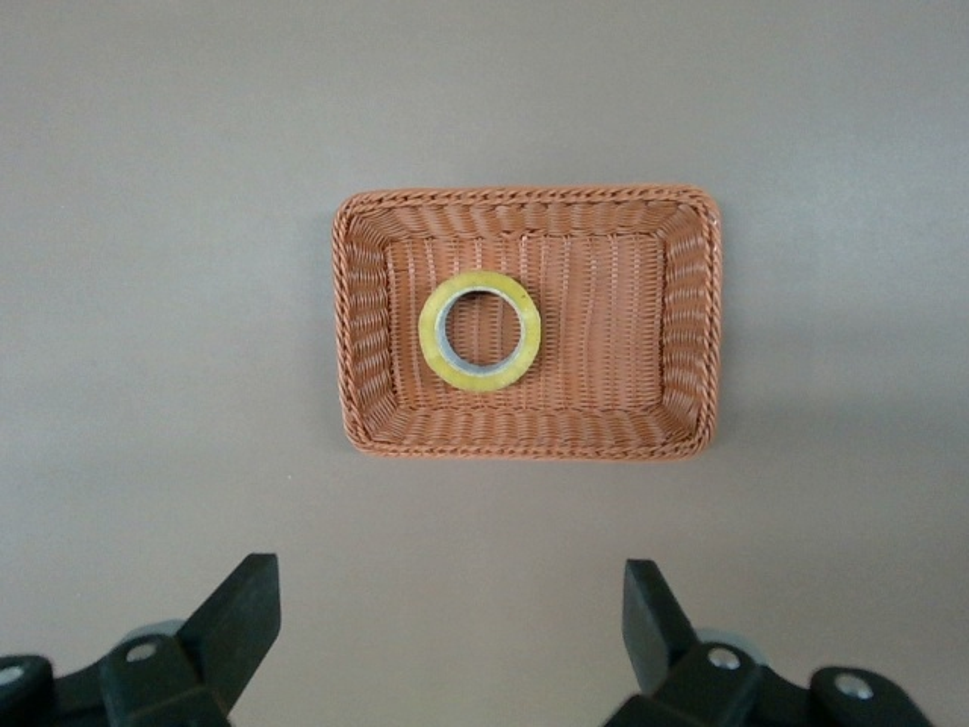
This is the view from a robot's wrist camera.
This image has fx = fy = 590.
(1) Measured only along the gripper's pointing direction, how far away from the fingertips is the tape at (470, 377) (inches)? Digits only.
Solution: 15.3
(2) In the wrist image, what vertical offset does the tape have from the end effector's pointing axis (inches)?
Solution: 0.8 up
